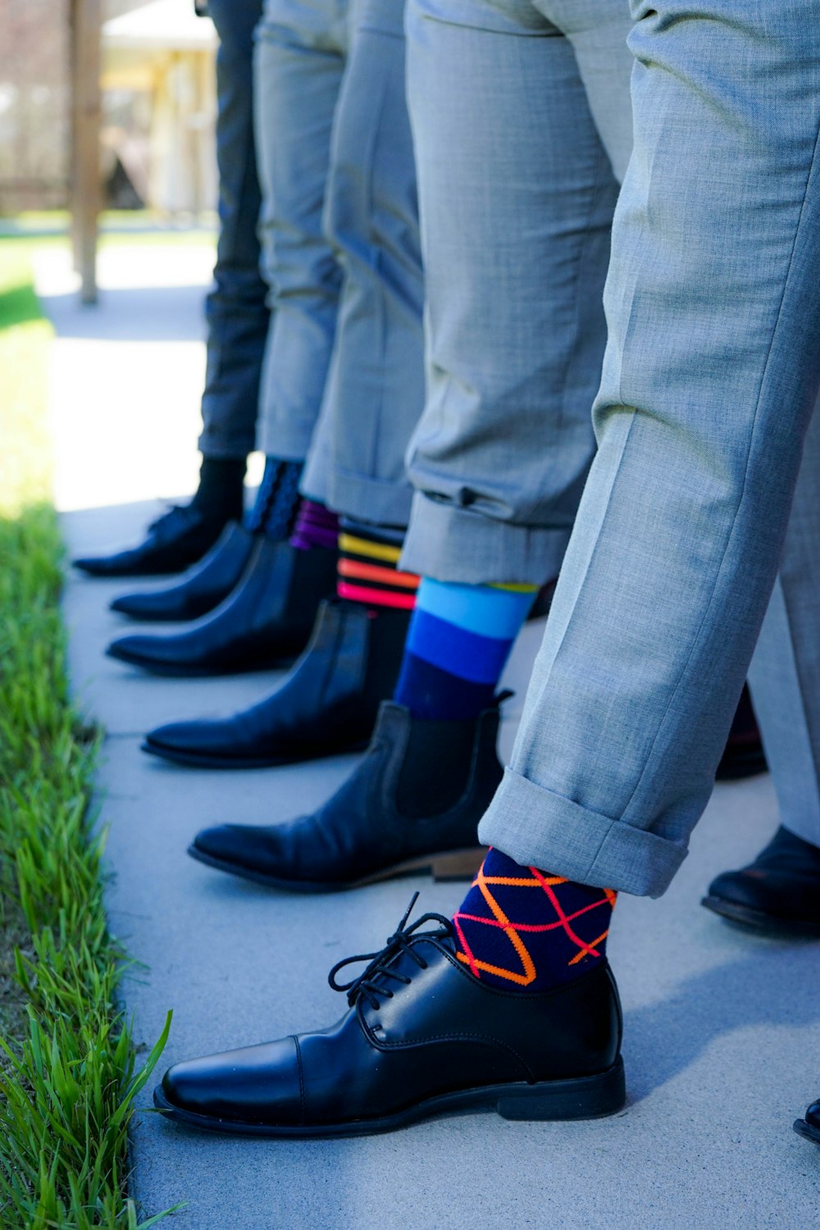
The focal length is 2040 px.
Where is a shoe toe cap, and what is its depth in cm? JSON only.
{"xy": [239, 1085], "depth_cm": 130.6}
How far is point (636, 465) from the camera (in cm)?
124.5
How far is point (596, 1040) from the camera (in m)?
1.336
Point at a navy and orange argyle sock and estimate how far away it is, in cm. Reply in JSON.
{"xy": [530, 927], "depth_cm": 130.2}
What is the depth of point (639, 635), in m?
1.240
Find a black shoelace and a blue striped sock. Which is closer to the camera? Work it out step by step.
Black shoelace: pixel (386, 956), depth ≈ 135.8 cm
Blue striped sock: pixel (458, 647), depth ≈ 162.4 cm
Compare the depths: 135.8 < 162.4
Closer: black shoelace
